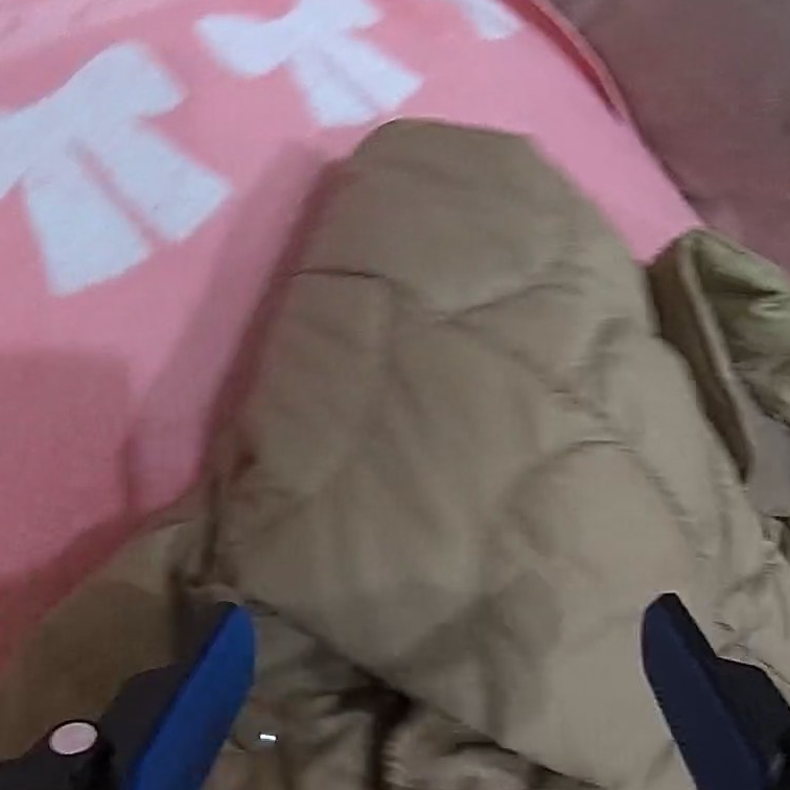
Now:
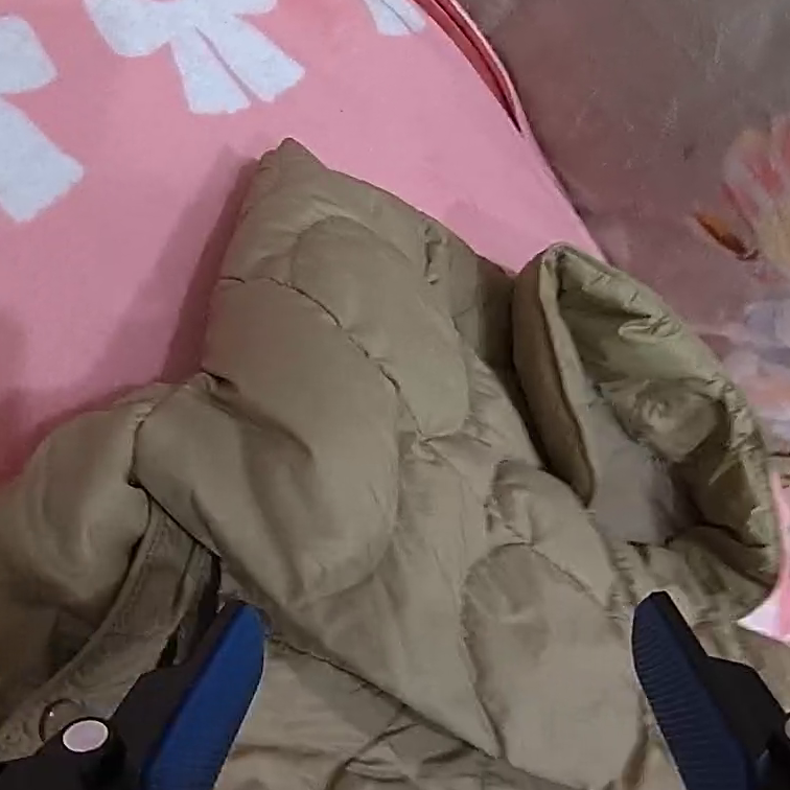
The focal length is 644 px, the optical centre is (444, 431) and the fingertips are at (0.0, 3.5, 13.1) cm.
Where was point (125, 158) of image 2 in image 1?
[268, 173]
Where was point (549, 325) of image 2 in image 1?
[694, 308]
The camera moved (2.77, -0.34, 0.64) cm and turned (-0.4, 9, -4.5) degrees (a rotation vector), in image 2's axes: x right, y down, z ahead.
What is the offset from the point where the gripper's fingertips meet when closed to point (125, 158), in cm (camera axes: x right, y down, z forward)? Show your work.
Match in image 1: (268, 173)
Lens distortion: too large to triangulate
Depth: about 21.1 cm
Right of the camera: about -12.3 cm
Down from the camera: about -10.6 cm
Offset = (right, down, depth) - fingertips = (-12.3, -10.6, 21.1) - (0.0, 3.5, 13.1) = (-12.3, -14.1, 8.0) cm
Between the fingers? no
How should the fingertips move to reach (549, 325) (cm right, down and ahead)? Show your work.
Match in image 1: (694, 308)
Lens distortion: too large to triangulate
Depth: about 28.6 cm
Right of the camera = (x - centre x) * depth / focal length = (549 - 444) * 28.6 / 644 = 4.7 cm
Down from the camera = (y - centre y) * depth / focal length = (325 - 431) * 28.6 / 644 = -4.7 cm
Offset = (right, down, depth) - fingertips = (4.7, -4.7, 28.6) - (0.0, 3.5, 13.1) = (4.7, -8.2, 15.5) cm
Between the fingers? no
